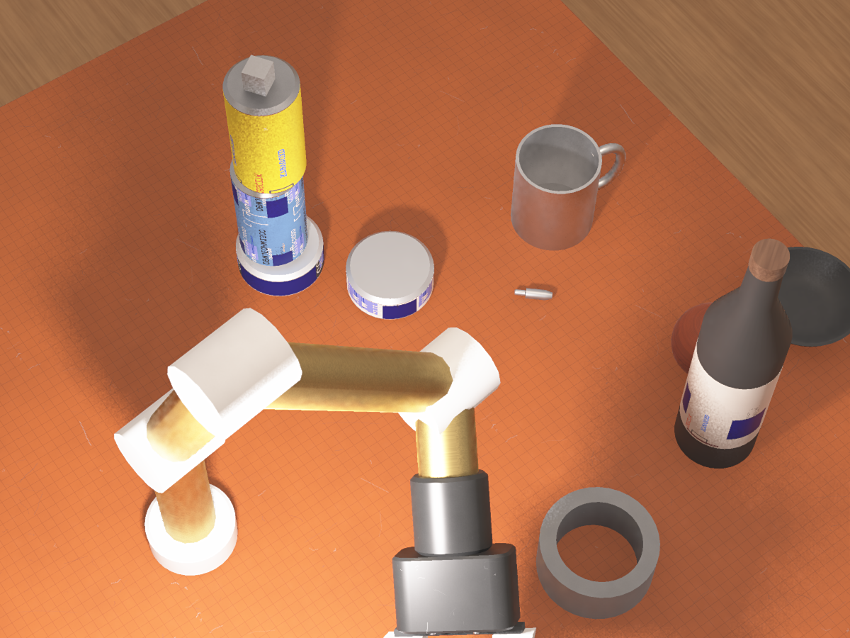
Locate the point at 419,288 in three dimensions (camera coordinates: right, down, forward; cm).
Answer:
(-0.5, -2.9, 171.4)

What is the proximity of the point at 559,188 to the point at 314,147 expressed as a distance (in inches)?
10.05

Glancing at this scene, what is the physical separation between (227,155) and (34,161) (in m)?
0.197

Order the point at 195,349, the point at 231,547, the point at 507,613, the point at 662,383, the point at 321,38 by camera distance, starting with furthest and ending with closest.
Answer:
the point at 321,38, the point at 662,383, the point at 231,547, the point at 507,613, the point at 195,349

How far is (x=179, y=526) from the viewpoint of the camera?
5.064 feet

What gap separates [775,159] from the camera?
2787mm

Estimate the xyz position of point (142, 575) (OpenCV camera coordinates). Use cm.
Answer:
(-25.1, 22.8, 159.5)

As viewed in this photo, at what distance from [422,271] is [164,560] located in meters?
0.372

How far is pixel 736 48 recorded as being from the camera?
2.903 metres

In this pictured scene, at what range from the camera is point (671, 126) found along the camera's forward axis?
1.861m

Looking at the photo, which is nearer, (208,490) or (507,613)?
(507,613)

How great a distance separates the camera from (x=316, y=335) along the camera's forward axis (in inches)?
67.96

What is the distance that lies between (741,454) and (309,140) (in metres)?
0.551

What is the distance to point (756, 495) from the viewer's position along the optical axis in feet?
5.386

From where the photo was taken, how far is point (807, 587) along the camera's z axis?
5.234 feet

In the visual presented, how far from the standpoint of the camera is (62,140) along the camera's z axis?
1.845 meters

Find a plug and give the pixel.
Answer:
(535, 293)

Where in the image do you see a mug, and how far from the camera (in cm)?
(559,170), 179.8 cm

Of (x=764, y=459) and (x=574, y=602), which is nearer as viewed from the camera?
(x=574, y=602)
